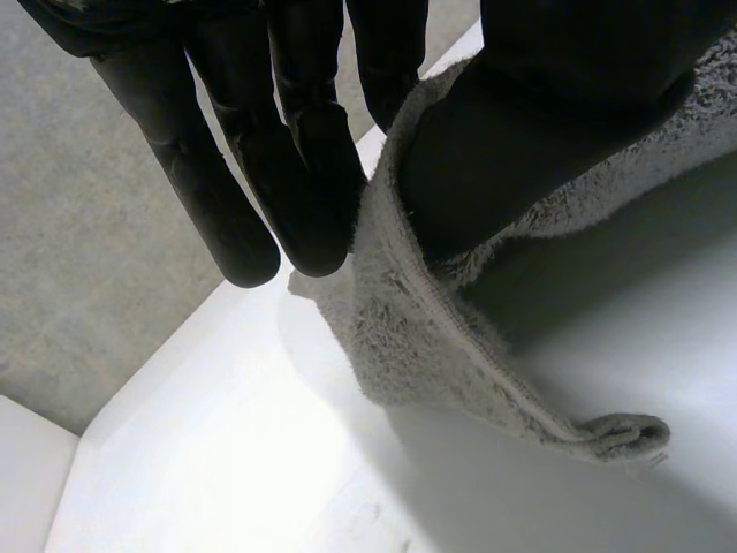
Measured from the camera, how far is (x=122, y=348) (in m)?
0.669

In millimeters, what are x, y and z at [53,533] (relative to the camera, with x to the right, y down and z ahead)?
(-325, 261, 461)

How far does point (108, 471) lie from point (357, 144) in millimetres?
566

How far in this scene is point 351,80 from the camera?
731mm

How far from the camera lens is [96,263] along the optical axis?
0.633 meters

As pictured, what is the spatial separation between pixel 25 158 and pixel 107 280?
0.184 m

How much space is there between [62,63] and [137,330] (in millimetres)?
368

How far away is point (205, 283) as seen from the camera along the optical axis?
0.699 m

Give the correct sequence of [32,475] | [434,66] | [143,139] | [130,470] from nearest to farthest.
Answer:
1. [130,470]
2. [32,475]
3. [143,139]
4. [434,66]

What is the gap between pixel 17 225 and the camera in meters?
0.588

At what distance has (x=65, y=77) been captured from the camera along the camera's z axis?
577 mm

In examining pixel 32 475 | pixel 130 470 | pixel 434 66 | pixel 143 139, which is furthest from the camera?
pixel 434 66

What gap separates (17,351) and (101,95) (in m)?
0.369

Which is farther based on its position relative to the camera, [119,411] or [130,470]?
[119,411]

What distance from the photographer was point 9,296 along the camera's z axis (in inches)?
23.60

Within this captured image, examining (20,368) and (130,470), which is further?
(20,368)

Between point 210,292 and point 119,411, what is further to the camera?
point 210,292

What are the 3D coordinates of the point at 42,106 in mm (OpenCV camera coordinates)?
(-420, -223, 574)

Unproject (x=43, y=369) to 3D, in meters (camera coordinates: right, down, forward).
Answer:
(-0.461, 0.126, 0.632)

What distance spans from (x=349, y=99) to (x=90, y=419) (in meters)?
0.634

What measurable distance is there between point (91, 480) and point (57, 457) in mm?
146

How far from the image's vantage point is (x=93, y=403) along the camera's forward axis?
26.17 inches

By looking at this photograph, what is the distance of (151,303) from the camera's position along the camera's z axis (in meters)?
0.674
